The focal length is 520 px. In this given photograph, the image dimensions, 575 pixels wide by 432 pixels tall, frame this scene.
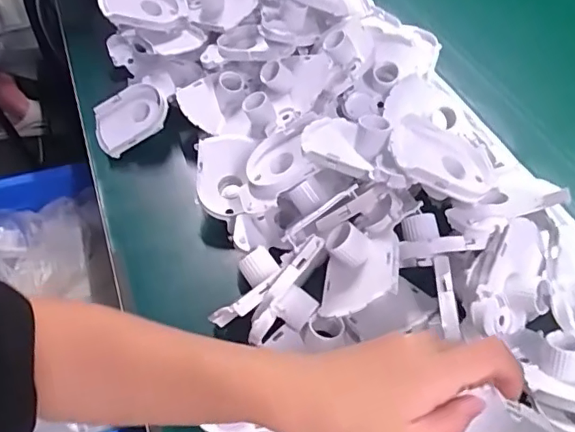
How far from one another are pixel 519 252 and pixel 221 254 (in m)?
0.254

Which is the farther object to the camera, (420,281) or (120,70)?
(120,70)

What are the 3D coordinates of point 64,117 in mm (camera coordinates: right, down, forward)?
(-568, -252, 1339)

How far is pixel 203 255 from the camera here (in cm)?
48.6

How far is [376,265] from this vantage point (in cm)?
38.0

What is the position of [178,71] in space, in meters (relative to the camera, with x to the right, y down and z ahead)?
(-0.128, -0.170, 0.618)

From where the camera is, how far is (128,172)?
54.3cm

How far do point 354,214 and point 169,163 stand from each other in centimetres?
23.4

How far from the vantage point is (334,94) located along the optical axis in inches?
20.94

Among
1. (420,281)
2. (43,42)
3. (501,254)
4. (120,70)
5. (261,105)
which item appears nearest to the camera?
(501,254)

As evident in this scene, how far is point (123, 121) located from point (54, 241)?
251 millimetres

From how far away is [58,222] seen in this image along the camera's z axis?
732mm

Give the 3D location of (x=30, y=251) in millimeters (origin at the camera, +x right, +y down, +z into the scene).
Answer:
(-350, 48, 715)

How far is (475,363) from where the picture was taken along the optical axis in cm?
25.6

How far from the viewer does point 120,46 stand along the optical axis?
2.036ft

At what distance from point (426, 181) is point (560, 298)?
13.0 cm

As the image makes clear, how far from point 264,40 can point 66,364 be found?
1.243ft

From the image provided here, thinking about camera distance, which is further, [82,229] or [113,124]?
[82,229]

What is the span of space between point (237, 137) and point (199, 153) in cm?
4.0

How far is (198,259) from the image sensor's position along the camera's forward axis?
482 mm

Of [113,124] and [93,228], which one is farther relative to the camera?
[93,228]

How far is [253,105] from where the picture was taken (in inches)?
20.24

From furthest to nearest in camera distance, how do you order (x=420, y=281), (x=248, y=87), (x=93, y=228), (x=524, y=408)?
1. (x=93, y=228)
2. (x=248, y=87)
3. (x=420, y=281)
4. (x=524, y=408)
